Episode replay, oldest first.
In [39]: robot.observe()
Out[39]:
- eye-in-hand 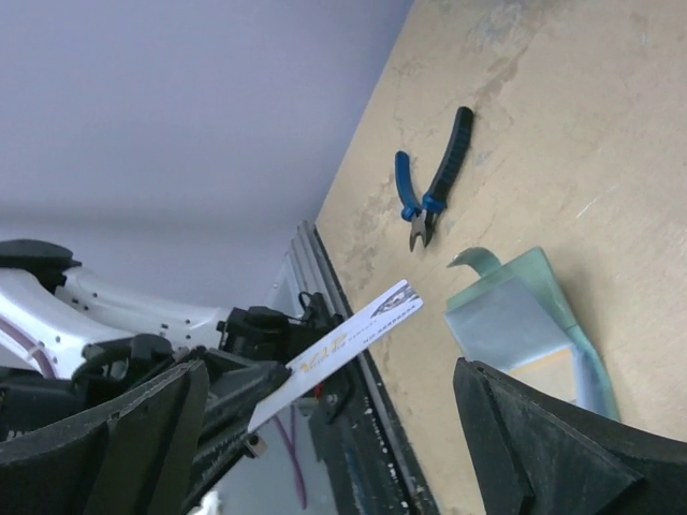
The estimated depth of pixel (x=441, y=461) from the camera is 40.1 centimeters.
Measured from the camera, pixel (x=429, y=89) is 57.0 centimeters away.
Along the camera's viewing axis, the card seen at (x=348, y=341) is 20.1 centimeters out.
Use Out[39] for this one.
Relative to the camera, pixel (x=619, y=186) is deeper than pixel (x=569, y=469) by 23.8 centimeters.
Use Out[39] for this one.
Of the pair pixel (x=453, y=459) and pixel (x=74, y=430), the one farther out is pixel (x=453, y=459).
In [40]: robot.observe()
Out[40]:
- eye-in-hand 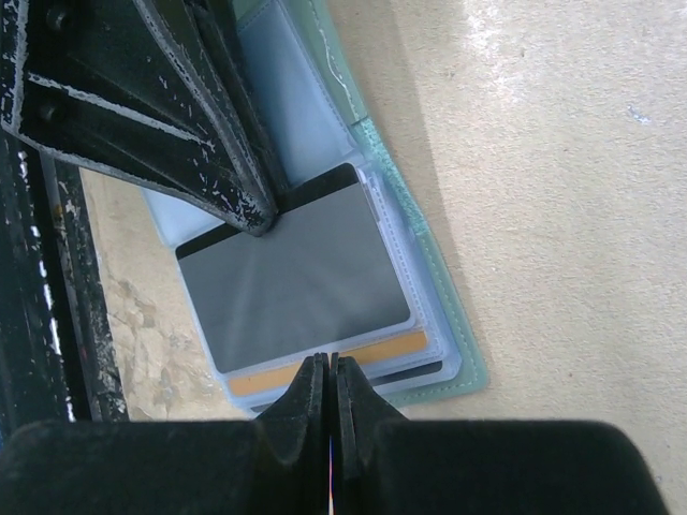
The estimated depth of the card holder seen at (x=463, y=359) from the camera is 17.0 centimeters.
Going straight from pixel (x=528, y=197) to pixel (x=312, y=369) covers 9.5 centimeters.
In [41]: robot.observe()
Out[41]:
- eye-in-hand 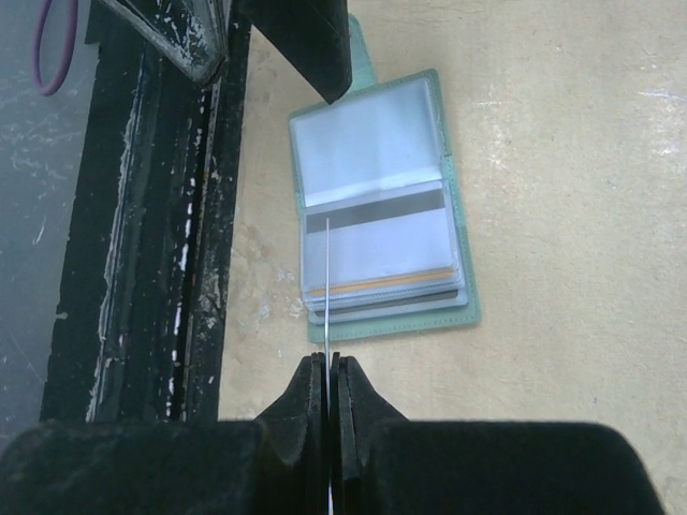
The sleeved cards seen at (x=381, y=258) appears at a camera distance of 27.1 centimeters.
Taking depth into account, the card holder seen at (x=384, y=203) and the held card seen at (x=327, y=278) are 5.7 centimeters apart.
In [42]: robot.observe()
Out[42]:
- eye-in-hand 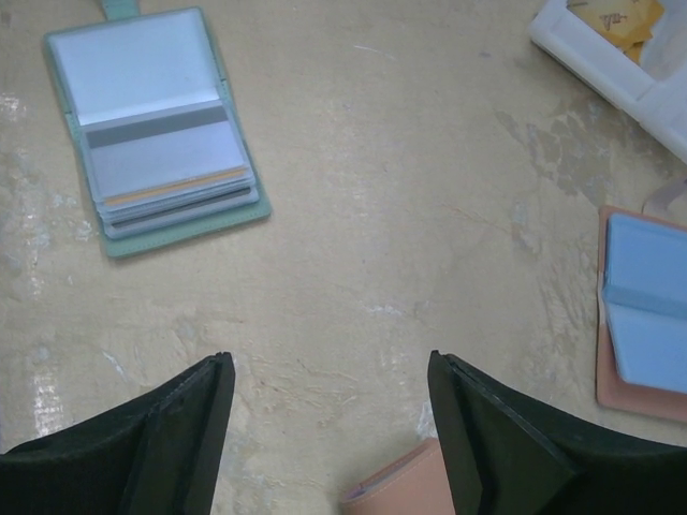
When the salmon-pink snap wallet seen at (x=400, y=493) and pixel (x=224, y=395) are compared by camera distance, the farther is the salmon-pink snap wallet seen at (x=400, y=493).
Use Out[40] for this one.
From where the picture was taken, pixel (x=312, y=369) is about 12.3 centimeters away.
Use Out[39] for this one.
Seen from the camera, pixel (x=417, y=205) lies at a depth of 52.0 centimeters.
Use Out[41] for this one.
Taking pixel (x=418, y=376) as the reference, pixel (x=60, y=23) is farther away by 14.9 centimeters.
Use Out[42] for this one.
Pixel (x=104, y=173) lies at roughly 27.5 centimeters from the camera.
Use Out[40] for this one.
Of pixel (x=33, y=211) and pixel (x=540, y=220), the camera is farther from pixel (x=33, y=211).
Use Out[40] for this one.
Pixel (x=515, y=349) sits 16.5 centimeters from the camera.
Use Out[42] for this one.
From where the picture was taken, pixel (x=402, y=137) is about 35.3 centimeters away.
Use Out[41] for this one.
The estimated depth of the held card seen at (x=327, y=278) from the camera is 27.8 centimeters.
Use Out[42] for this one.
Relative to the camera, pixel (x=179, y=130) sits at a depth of 29.4 centimeters.
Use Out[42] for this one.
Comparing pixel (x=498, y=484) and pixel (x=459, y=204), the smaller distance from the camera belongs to pixel (x=498, y=484).
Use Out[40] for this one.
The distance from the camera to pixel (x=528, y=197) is 16.0 centimeters.
